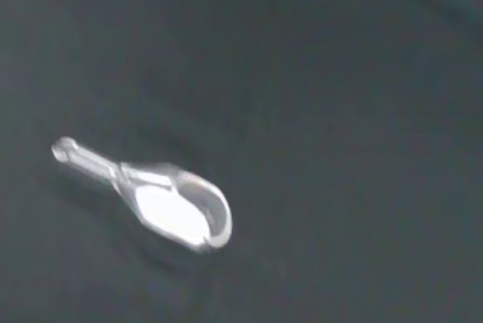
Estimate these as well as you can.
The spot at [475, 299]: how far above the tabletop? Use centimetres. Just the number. 0.0
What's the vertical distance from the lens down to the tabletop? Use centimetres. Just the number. 41.8
